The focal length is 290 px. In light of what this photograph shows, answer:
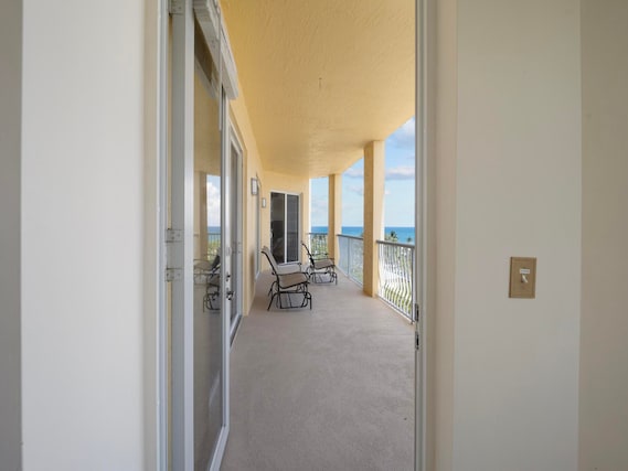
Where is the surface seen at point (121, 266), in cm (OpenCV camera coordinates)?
(-45, 7, 68)

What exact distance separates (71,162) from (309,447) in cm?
174

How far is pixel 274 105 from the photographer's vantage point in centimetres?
345

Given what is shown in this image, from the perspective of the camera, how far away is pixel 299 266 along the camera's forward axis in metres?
5.38

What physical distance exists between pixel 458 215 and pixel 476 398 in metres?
0.55

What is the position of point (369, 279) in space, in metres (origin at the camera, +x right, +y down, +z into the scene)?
(0.96, 0.77, 5.08)

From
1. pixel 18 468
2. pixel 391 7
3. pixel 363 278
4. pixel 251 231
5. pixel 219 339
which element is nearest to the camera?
pixel 18 468

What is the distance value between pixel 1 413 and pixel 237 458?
1438mm

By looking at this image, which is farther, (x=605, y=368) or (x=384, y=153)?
(x=384, y=153)

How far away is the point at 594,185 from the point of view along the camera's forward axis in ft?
2.82

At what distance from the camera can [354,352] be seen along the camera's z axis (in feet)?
9.16

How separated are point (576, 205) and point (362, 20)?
71.2 inches

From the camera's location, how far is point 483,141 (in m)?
0.85

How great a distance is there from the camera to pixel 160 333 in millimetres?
812

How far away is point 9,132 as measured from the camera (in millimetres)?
404

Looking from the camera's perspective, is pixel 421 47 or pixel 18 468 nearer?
pixel 18 468

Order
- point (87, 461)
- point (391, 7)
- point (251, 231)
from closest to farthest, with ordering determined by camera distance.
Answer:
point (87, 461) → point (391, 7) → point (251, 231)

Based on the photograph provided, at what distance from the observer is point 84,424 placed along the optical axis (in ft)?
1.78

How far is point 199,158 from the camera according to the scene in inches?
46.0

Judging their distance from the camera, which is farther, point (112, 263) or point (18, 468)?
point (112, 263)

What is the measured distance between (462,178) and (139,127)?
898 millimetres

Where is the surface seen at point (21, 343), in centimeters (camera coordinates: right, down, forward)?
(-43, 16, 42)

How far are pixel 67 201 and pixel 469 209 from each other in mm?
943
